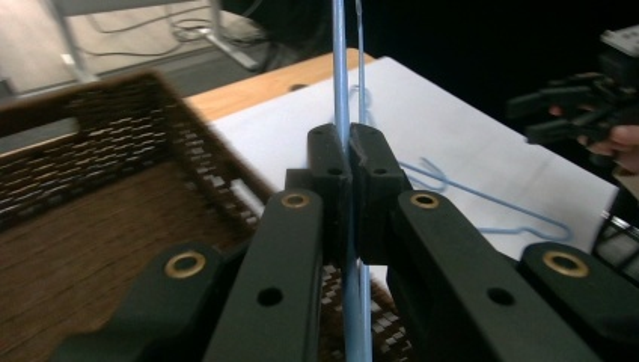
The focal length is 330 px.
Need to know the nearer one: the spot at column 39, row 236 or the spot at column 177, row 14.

The spot at column 39, row 236 is the nearer one.

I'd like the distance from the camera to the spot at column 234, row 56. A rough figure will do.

Its depth is about 191 cm.

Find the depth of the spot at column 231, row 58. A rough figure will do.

About 191 cm from the camera.

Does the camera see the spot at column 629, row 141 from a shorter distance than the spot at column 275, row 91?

Yes.

